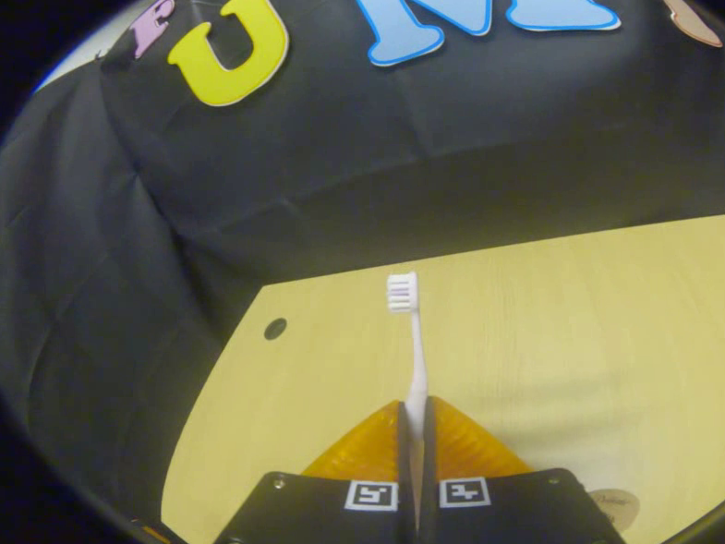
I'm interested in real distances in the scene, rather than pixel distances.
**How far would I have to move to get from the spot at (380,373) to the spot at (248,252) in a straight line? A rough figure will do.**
roughly 52 centimetres

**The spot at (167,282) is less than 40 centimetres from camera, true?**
no

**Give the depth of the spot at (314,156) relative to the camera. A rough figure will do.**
roughly 47 centimetres

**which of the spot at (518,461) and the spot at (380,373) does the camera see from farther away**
the spot at (380,373)

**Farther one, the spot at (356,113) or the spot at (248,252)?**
the spot at (248,252)

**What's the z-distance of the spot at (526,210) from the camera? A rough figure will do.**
roughly 40 centimetres

